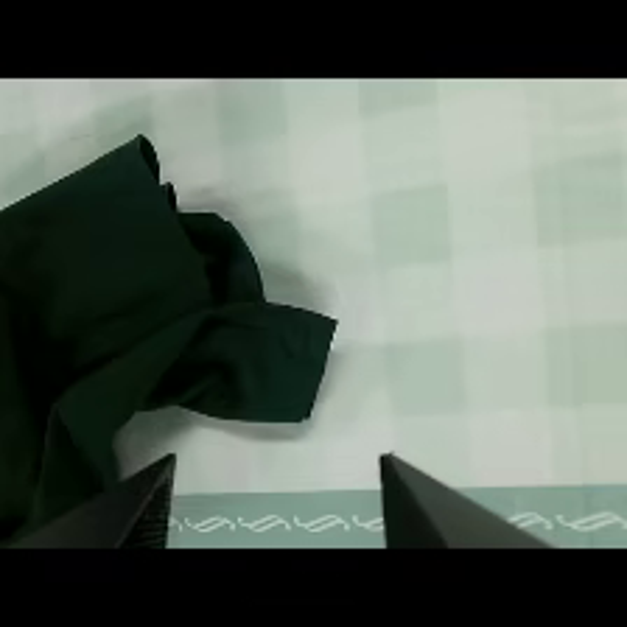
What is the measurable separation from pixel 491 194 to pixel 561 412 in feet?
0.378

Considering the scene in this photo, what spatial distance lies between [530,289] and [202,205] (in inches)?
7.32

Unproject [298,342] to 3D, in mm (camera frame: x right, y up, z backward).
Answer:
(14, 3, -345)

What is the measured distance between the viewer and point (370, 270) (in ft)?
1.143

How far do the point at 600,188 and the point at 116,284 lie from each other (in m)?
0.261

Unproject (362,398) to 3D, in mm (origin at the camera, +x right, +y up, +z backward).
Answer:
(50, -28, -358)

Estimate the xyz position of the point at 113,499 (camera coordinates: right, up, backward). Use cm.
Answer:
(-3.9, -3.7, -15.6)

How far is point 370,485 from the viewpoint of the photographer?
0.363m

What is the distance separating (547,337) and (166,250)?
210mm

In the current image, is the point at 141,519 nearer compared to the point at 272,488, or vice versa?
the point at 141,519

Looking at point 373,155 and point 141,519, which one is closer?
point 141,519

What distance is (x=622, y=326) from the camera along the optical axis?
309 mm

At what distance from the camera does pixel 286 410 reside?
0.356 meters

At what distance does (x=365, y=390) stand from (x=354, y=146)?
0.433 ft

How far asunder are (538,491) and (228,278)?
199 mm

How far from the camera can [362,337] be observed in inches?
13.98

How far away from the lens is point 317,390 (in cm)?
34.9

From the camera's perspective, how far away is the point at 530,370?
0.327m

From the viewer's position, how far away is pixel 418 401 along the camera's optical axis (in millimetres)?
349

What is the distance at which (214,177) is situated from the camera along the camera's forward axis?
0.370 metres
